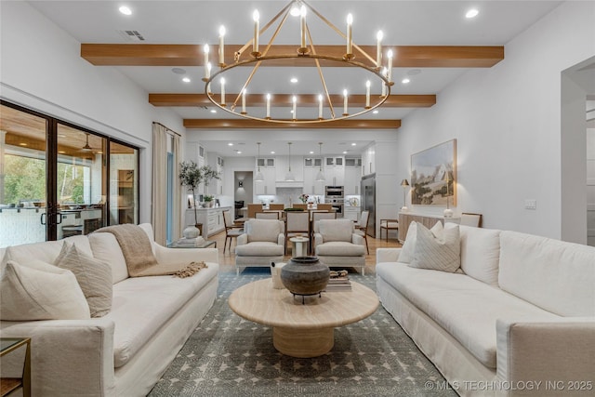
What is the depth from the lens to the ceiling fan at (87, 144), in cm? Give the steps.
Edge pixels: (89, 134), (84, 151)
True size across the view ≈ 25.4 cm
Size in the image = sqrt((89 - 84)^2 + (151 - 134)^2) = 18 px
Focal length ≈ 290 px
Depth = focal length * true size / size in the image = 290 * 25.4 / 18 = 409.2 cm
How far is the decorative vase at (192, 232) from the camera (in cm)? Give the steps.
Edge pixels: (182, 232), (200, 232)
True size across the view ≈ 24.1 cm
Size in the image = 200 - 182 = 18 px
Depth = focal length * true size / size in the image = 290 * 24.1 / 18 = 388.3 cm
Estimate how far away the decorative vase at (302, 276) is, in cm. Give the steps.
Edge pixels: (280, 276), (329, 276)
True size across the view ≈ 35.5 cm
Size in the image = 329 - 280 = 49 px
Depth = focal length * true size / size in the image = 290 * 35.5 / 49 = 210.1 cm
